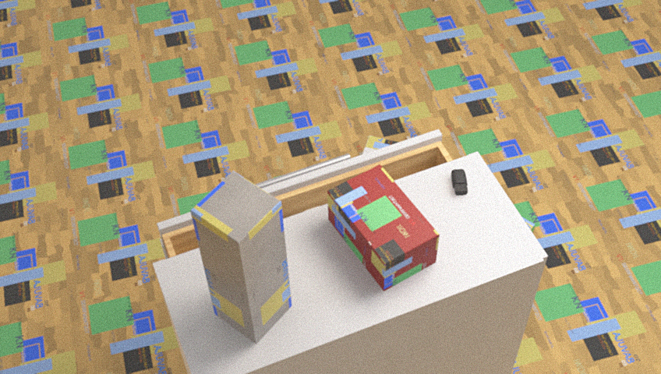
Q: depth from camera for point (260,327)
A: The camera is 1.07 meters from point (260,327).
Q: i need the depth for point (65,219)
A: Point (65,219) sits about 1.79 meters away.
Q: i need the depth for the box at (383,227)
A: The depth is 1.11 meters.
